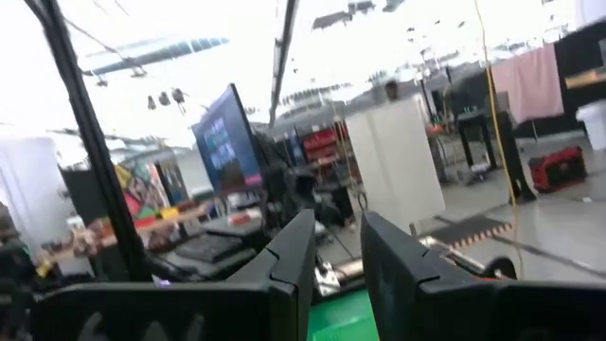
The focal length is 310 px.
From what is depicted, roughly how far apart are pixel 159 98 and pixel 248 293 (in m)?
4.41

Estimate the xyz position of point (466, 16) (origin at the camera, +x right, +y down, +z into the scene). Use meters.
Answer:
(2.110, -2.052, 4.011)

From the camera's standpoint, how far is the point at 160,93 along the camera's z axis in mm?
3910

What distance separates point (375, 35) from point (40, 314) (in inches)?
179.87

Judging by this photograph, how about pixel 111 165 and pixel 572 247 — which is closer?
pixel 111 165

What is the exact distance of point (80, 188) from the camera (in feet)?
9.32

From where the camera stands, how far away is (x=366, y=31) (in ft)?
13.43

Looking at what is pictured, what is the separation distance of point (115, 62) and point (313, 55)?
8.193 ft

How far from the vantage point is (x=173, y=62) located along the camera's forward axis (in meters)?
3.87

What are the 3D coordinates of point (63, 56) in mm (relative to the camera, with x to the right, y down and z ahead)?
(-462, -220, 577)

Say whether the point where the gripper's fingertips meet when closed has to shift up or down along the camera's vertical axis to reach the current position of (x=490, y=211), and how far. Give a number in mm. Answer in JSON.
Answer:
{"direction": "down", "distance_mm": 359}

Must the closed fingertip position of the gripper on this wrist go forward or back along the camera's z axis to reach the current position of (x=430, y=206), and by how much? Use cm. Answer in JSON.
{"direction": "forward", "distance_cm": 50.0}

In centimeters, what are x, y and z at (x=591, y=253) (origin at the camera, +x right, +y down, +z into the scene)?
(177.3, 50.7, 189.2)

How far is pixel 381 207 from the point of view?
642 millimetres

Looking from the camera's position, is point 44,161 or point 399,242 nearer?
point 399,242

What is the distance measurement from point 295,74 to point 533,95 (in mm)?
2769

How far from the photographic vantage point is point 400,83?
4181 millimetres

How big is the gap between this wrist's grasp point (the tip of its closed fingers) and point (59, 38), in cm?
71.9

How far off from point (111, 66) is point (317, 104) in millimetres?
2641

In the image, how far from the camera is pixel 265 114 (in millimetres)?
4106

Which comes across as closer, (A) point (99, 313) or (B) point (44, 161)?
(A) point (99, 313)

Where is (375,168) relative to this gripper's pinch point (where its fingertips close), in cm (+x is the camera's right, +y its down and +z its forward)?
(12.6, -2.6, 49.7)

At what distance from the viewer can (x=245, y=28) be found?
3858mm

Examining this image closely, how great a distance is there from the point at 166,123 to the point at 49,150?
48.69 inches

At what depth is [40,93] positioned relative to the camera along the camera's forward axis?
317.6 cm

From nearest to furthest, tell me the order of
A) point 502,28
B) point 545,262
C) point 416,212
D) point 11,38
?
point 416,212 < point 545,262 < point 11,38 < point 502,28

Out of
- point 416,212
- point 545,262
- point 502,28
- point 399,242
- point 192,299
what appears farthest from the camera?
point 502,28
